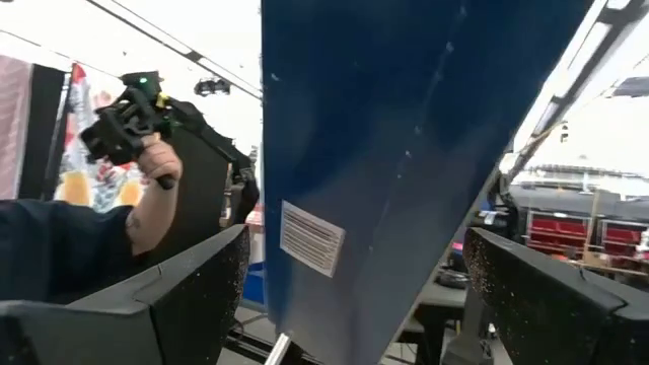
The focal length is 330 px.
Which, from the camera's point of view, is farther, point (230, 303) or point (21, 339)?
point (230, 303)

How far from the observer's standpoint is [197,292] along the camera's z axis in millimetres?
72

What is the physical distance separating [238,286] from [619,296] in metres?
0.089

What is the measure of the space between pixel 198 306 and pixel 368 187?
5.2 centimetres

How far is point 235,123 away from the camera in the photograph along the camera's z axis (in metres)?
3.591

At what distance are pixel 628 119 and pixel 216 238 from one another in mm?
4468

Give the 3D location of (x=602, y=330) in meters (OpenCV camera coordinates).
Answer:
(0.050, 0.027, 0.059)

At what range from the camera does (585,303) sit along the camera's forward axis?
62mm

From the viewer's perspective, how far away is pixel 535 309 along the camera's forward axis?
0.245ft

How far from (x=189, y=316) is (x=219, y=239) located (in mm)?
25

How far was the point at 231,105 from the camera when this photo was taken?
3601mm

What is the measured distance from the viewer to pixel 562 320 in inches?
2.66

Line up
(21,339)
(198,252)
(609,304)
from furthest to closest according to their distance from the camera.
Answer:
(198,252) > (609,304) > (21,339)

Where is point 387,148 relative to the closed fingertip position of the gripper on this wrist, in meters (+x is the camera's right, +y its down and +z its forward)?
(0.005, -0.027, -0.026)

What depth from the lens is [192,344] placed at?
71 millimetres

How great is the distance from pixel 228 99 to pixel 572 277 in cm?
383.7

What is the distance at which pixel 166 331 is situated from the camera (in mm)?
61

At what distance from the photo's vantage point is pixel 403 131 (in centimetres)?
7.9

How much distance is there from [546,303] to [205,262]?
77 millimetres

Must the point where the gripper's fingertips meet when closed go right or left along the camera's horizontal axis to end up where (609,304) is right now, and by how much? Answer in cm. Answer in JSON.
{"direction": "right", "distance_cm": 4.1}

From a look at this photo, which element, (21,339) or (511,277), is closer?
(21,339)

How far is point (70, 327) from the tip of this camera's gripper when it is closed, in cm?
8.1

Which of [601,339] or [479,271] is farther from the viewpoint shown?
[479,271]

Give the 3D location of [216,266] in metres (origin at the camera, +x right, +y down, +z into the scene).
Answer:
(-0.027, 0.020, 0.080)

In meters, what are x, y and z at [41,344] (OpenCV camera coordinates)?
(-0.033, 0.018, 0.037)

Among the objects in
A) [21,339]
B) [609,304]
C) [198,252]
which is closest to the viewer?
[21,339]
